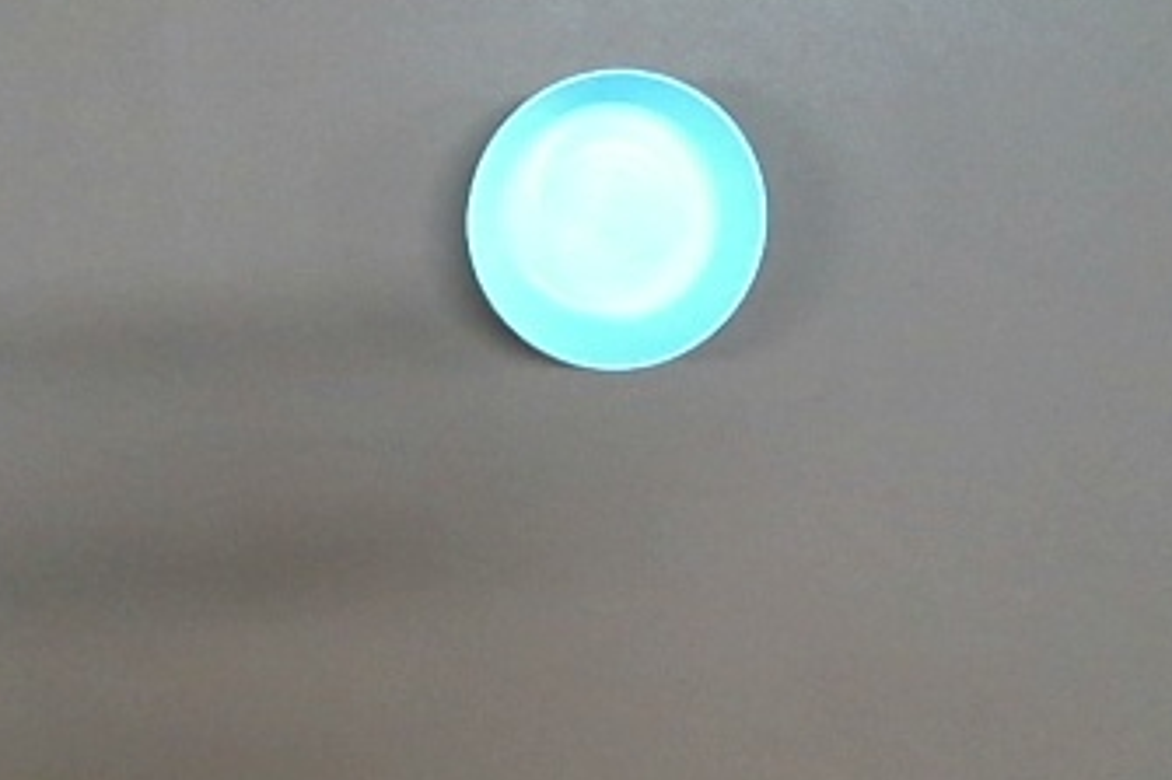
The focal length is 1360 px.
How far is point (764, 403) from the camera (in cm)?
60.4
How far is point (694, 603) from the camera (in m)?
0.628
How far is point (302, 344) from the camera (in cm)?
60.8
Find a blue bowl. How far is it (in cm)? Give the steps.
Pixel: (620, 187)
Edge pixels: (615, 71), (615, 369)
Size in the image = 369 - 71 = 298 px
Real size: about 12.5 cm
Depth = focal length * real size / size in the image = 1360 * 12.5 / 298 = 57.0 cm
